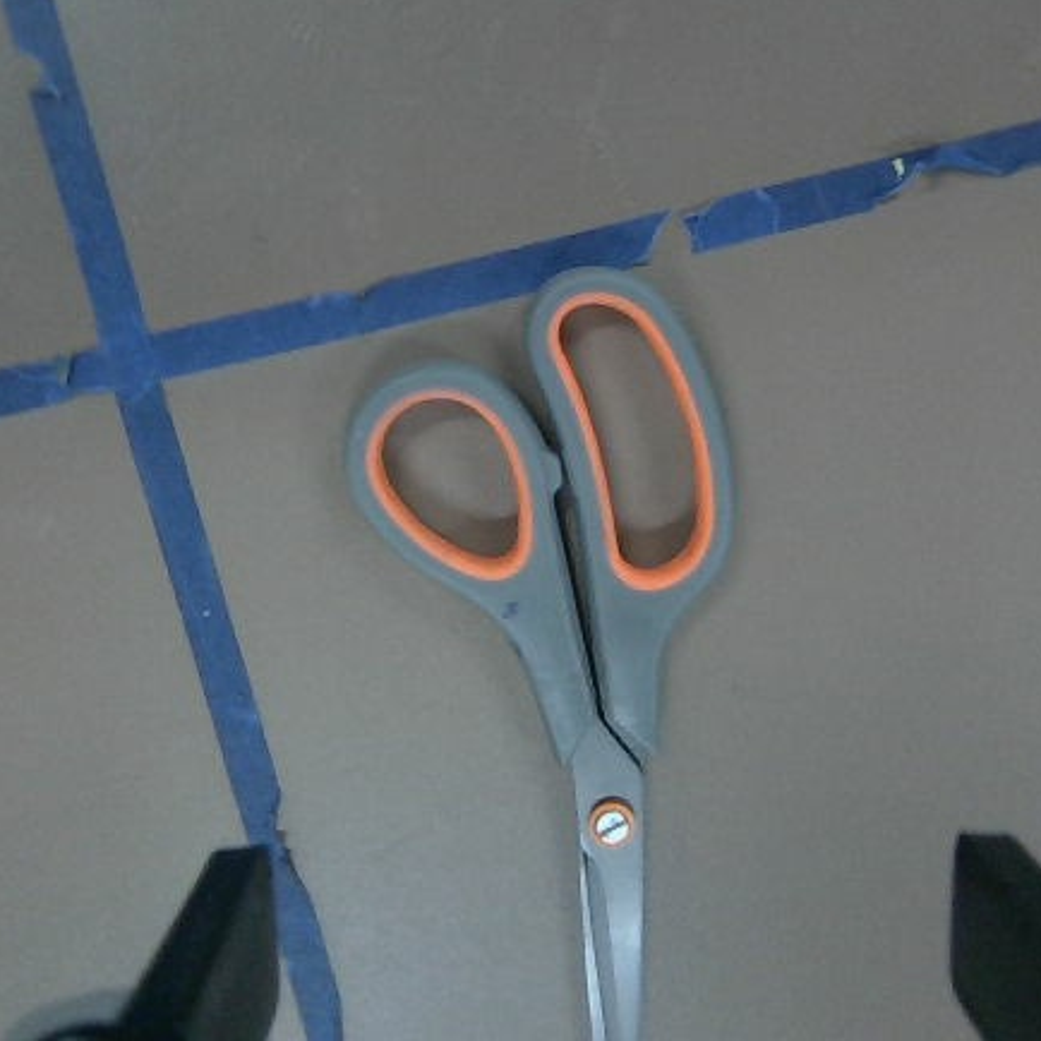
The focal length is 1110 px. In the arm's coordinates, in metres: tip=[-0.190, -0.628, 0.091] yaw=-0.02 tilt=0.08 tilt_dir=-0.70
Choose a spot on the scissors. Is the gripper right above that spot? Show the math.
Scissors: pixel (596, 675)
Going straight down, the gripper lands at: (555, 676)
Error right in the picture ≈ 0.010 m
Error up in the picture ≈ -0.002 m
Picture right, in the arm's axes = (cos(yaw), sin(yaw)) = (cos(-0.02), sin(-0.02)) = (1.000, -0.020)
Picture up, in the arm's axes = (-sin(yaw), cos(yaw)) = (0.020, 1.000)
Move = error right × picture right + error up × picture up = 0.010 × (1.000, -0.020) + (-0.002) × (0.020, 1.000) = (0.010, -0.002) m
Goal = tip + move = (-0.190, -0.628) + (0.010, -0.002) = (-0.180, -0.630) m
Distance to move = √(0.010² + (-0.002)²) = 0.010 m
Lined up (within 0.02 m)? 0.010 < 0.02, so yes
